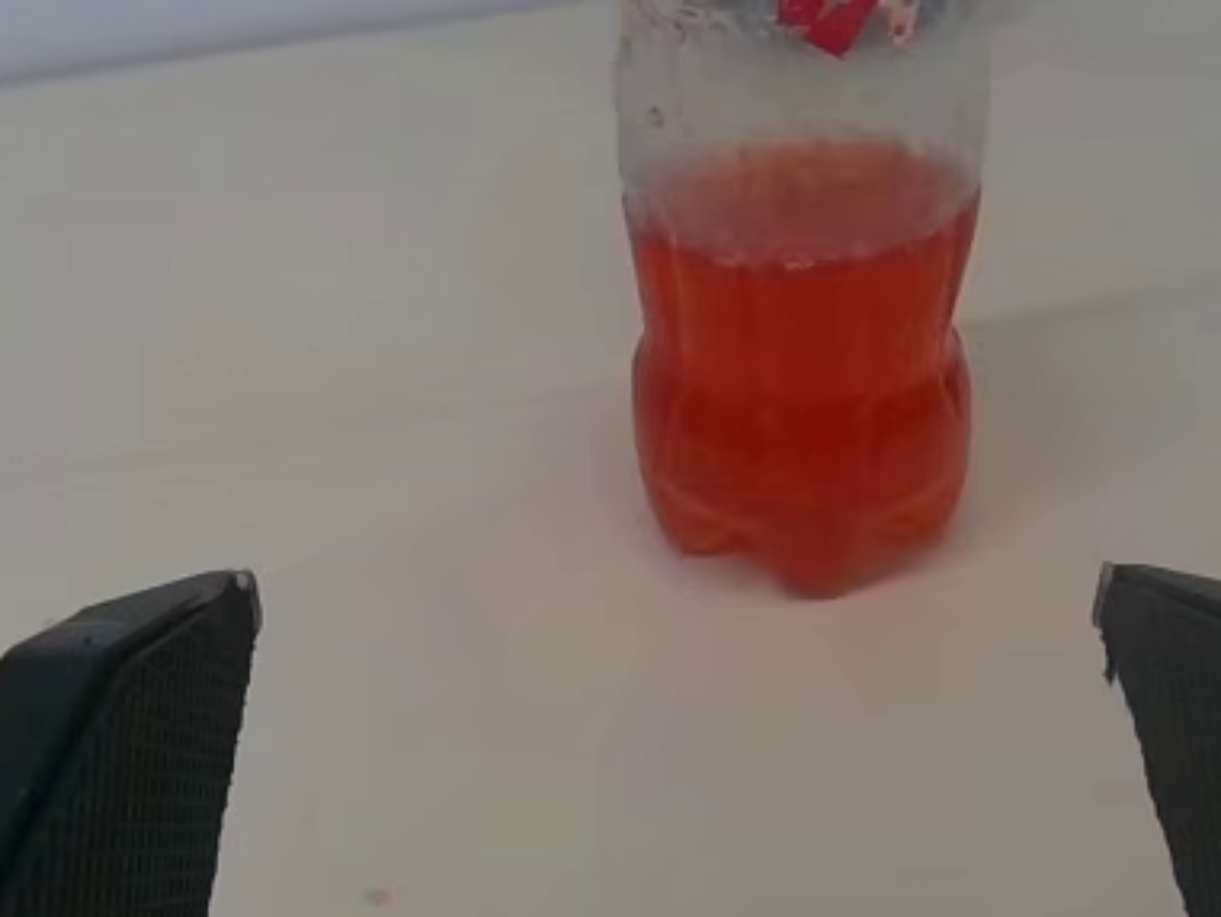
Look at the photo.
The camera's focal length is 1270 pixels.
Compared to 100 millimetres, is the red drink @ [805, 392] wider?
No
